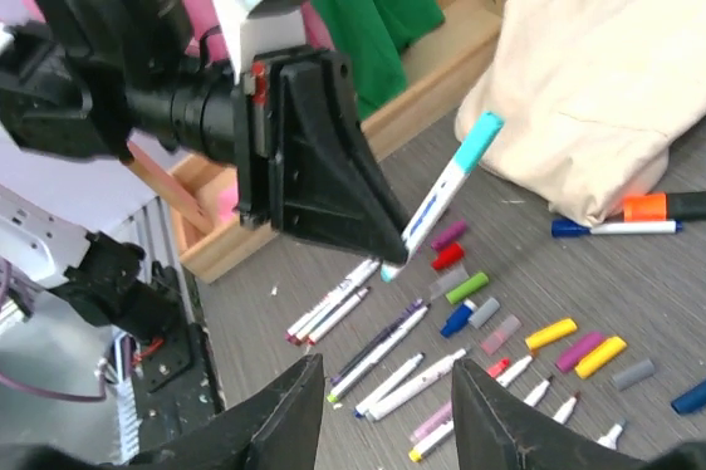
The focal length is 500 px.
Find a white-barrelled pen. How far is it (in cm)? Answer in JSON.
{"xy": [413, 363], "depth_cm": 45.0}
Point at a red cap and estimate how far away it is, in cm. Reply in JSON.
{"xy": [452, 254], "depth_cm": 49.1}
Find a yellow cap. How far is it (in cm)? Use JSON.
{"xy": [614, 344], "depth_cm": 37.7}
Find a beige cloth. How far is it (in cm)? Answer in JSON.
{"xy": [594, 82], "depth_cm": 48.6}
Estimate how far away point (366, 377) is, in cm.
47.1
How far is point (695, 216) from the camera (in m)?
0.406
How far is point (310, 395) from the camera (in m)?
0.128
